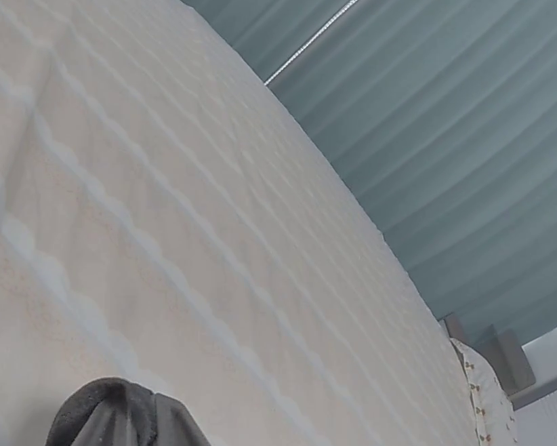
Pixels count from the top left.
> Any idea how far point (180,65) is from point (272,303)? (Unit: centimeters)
41.1 cm
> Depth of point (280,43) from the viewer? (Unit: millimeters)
1324 mm
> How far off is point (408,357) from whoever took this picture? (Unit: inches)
27.0 in
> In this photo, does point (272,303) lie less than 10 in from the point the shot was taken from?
no
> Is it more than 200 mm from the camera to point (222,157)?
yes
